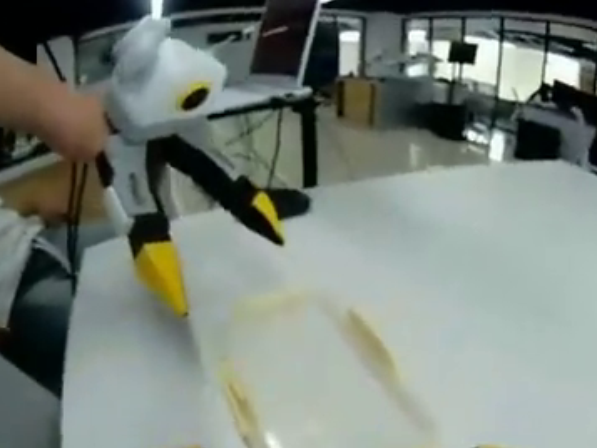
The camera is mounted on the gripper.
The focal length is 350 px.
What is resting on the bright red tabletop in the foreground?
The tabletop is white, not red, and a clear, yellowish-edged tray-like object is on it.
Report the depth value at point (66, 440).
18.1 cm
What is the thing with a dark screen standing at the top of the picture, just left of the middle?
An open laptop
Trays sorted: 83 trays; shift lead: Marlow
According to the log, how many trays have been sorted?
83 trays
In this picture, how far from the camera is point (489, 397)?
20.1 cm
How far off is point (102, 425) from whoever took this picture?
19.6 cm
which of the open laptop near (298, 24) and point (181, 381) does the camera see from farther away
the open laptop near (298, 24)
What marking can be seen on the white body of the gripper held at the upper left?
It has a round black spot ringed in yellow.
